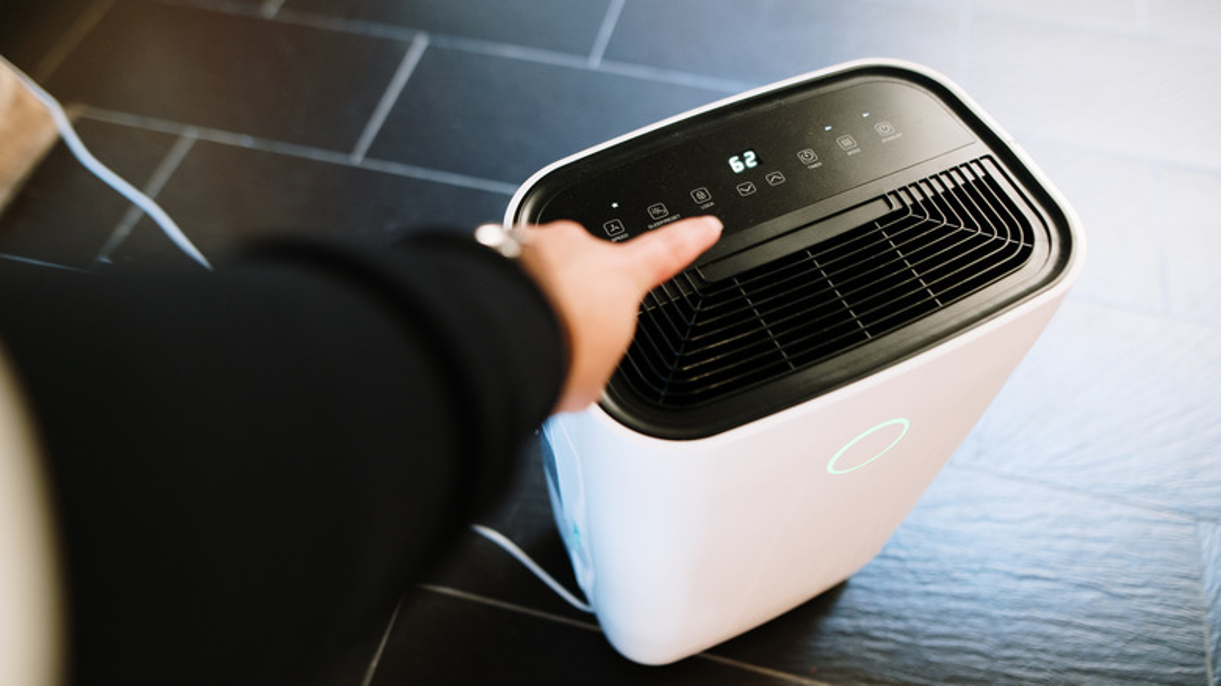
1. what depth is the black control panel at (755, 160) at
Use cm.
82.5 cm
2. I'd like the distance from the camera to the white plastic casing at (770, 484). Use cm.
80.2 cm
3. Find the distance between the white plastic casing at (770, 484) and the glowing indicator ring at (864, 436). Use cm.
7.0 cm
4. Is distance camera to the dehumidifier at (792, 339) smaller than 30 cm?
Nope
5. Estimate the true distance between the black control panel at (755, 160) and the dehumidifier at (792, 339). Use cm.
13.9 cm
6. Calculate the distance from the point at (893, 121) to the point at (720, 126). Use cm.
11.8 cm
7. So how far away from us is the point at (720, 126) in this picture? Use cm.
84.1 cm
